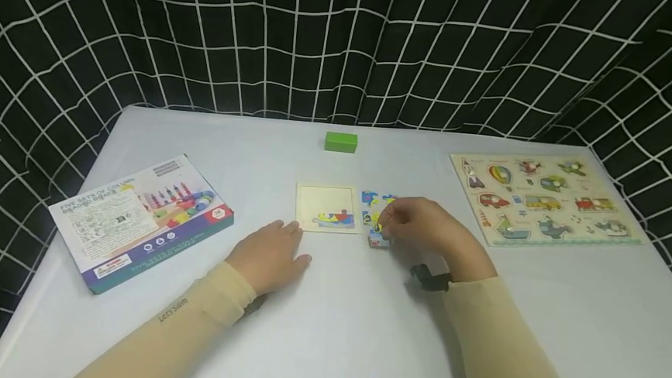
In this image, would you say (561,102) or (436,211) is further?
(561,102)

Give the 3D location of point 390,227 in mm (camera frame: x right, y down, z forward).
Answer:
(84, 66, 588)

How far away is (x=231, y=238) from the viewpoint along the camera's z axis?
567mm

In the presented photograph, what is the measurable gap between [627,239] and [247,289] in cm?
66.8

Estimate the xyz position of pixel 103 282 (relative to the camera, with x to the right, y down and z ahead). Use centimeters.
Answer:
(-31.4, 14.1, 47.4)

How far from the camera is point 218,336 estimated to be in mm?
413

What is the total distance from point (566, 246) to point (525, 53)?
1.227ft

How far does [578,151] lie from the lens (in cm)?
83.8

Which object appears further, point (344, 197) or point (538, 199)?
point (538, 199)

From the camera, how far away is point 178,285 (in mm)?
524

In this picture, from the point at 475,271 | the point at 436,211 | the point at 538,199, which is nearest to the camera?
the point at 475,271

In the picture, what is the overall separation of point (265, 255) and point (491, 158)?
0.535m

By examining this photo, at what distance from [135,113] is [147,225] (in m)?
0.305

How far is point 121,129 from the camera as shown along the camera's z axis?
2.166 ft

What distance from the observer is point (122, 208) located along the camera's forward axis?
53.2cm

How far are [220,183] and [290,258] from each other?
0.704 ft

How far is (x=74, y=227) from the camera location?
19.64 inches

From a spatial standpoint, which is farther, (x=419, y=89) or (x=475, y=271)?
(x=419, y=89)

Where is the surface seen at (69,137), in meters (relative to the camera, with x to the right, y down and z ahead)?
(-0.482, -0.103, 0.621)

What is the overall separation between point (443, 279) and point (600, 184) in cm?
49.5

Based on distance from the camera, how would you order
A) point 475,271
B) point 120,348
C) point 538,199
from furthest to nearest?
point 538,199 → point 475,271 → point 120,348

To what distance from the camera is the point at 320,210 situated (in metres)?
0.630

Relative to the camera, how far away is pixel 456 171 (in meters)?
0.737
